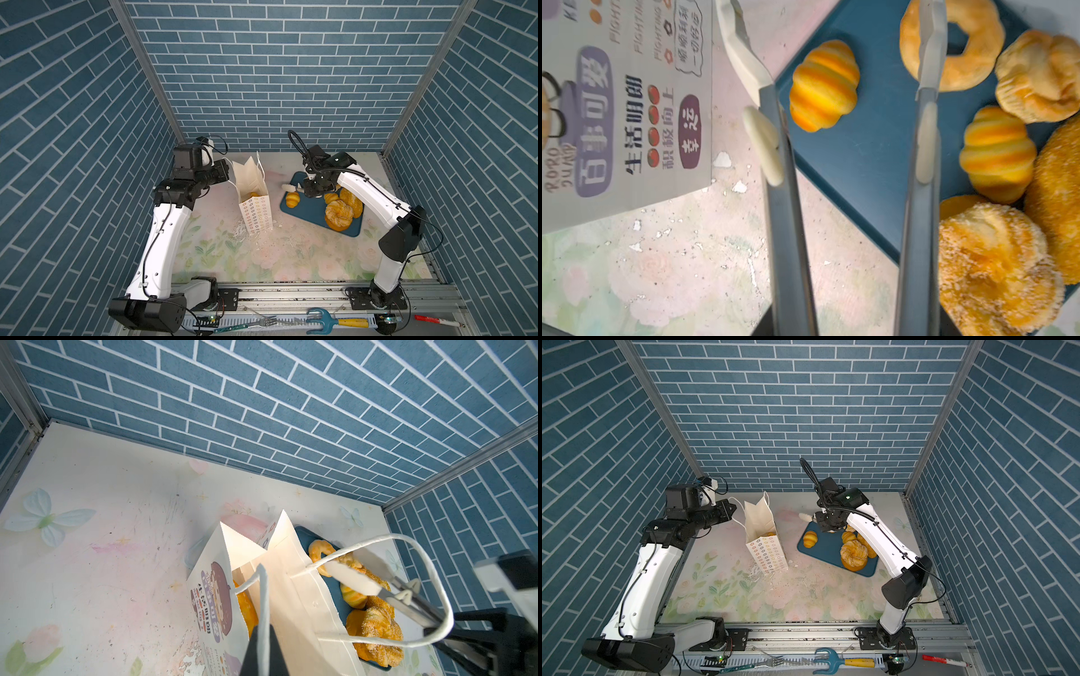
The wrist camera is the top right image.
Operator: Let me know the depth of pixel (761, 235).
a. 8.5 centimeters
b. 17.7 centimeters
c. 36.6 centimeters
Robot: c. 36.6 centimeters
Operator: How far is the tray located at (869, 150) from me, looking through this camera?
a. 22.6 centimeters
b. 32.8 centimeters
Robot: b. 32.8 centimeters
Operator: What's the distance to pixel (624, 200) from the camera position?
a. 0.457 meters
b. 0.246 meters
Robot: b. 0.246 meters
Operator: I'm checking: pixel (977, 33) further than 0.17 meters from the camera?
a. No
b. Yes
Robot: b. Yes
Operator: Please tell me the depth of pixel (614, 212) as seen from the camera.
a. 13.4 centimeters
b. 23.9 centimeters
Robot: b. 23.9 centimeters
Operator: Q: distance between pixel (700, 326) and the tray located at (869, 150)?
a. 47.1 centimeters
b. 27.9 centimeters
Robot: b. 27.9 centimeters
